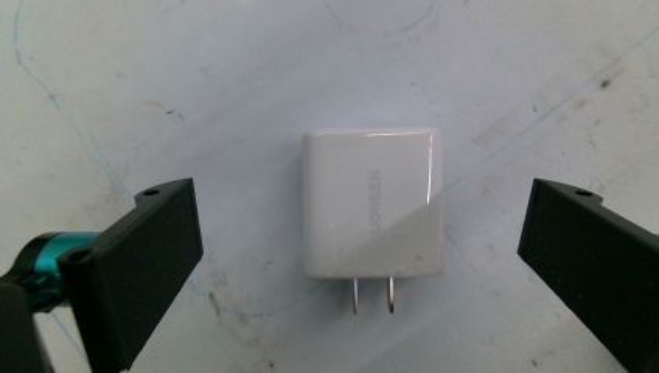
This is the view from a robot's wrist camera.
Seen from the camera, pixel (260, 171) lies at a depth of 139 mm.
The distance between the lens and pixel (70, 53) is 142 mm.
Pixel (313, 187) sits 112 mm from the camera.
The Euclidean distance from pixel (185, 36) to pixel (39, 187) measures 88 mm.
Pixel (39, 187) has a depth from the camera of 140 mm.
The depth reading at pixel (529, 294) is 135 mm.
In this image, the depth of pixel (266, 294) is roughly 137 mm.
